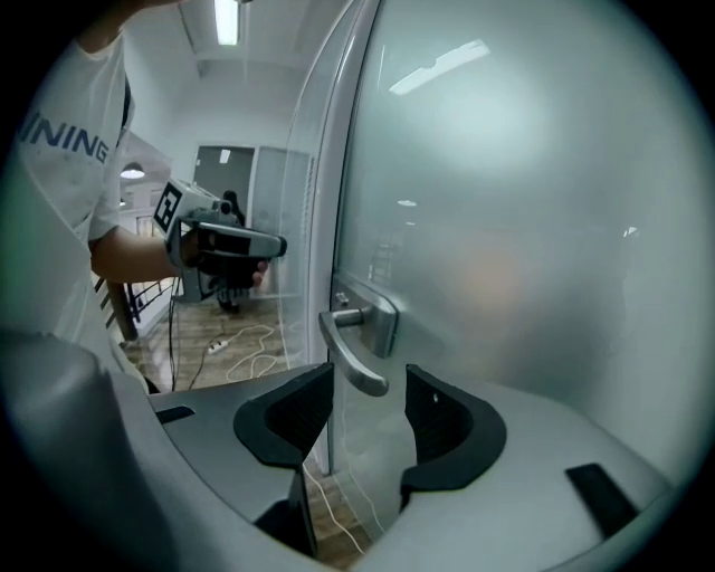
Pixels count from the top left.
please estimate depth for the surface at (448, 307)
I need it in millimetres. I'd estimate 130mm.
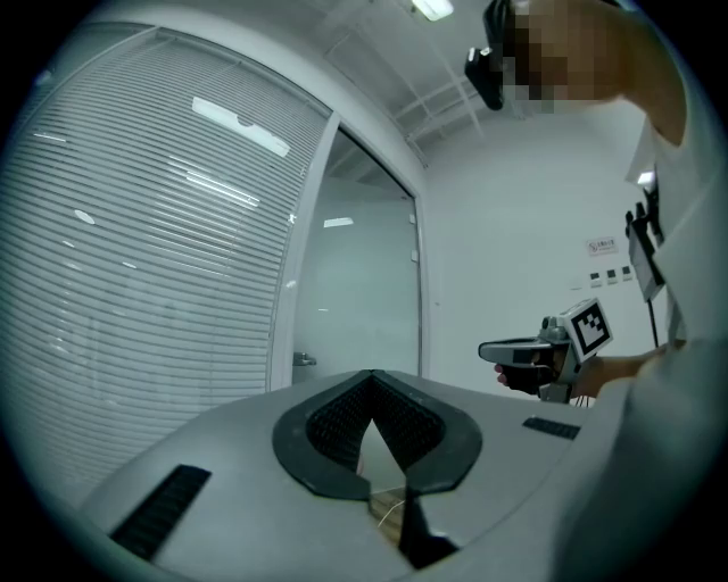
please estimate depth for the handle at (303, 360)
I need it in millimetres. I'd estimate 530mm.
